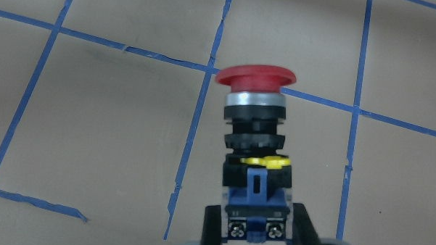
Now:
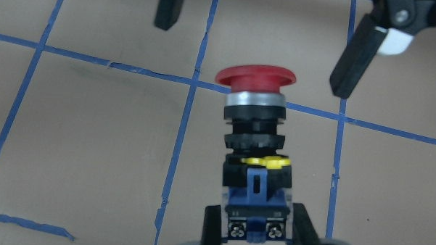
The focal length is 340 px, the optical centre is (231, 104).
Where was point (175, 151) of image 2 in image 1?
[189, 137]
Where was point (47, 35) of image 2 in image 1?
[63, 17]
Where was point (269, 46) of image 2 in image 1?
[285, 35]
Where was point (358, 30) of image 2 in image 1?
moved
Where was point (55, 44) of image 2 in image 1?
[71, 26]
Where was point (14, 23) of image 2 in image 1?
[30, 4]
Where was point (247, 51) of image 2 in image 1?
[262, 40]
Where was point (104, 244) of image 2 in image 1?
[116, 227]
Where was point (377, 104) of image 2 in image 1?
[391, 97]
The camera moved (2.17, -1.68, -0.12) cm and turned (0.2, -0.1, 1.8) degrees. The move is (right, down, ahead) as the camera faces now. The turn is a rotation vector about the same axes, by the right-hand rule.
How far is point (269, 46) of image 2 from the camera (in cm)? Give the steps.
In image 1: (285, 35)
Lens distortion: small
Corrected for the turn = (285, 35) rotated by (-0.2, 0.1, -1.8) degrees = (283, 35)
Disparity in x = 283 - 269 = 14 px
Pixels from centre = 283 - 231 = 52 px
Depth = (focal length * move right - pixels from centre * move ahead) / disparity = (340 * 2.17 - 52 * (-0.12)) / 14 = (737.8 - (-6.24)) / 14 = 744.04 / 14 = 53.1 cm
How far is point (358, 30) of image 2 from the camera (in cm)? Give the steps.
In image 1: it moved, so can't triangulate
Estimated depth ~ 18.5 cm
